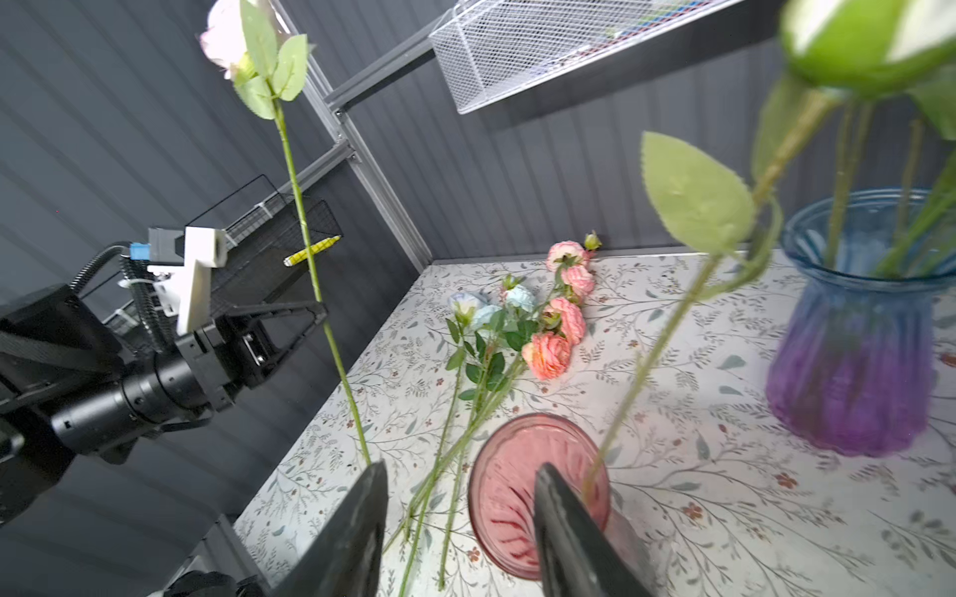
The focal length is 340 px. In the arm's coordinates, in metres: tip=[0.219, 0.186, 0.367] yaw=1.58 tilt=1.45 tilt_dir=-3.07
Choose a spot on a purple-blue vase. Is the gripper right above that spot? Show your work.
Purple-blue vase: at (851, 369)
Spot straight below the gripper: below the picture
Gap right in the picture ≈ 0.242 m
Gap up in the picture ≈ 0.140 m
Picture right, in the arm's axes = (cos(yaw), sin(yaw)) = (cos(1.58), sin(1.58)) = (-0.009, 1.000)
Picture up, in the arm's axes = (-sin(yaw), cos(yaw)) = (-1.000, -0.009)
Move = gap right × picture right + gap up × picture up = 0.242 × (-0.009, 1.000) + 0.140 × (-1.000, -0.009) = (-0.142, 0.241) m
Target = tip + move = (0.219, 0.186) + (-0.142, 0.241) = (0.077, 0.427) m
Distance to move = √((-0.142)² + 0.241²) = 0.280 m
Lined up (within 0.02 m)? 0.280 ≥ 0.02, so no
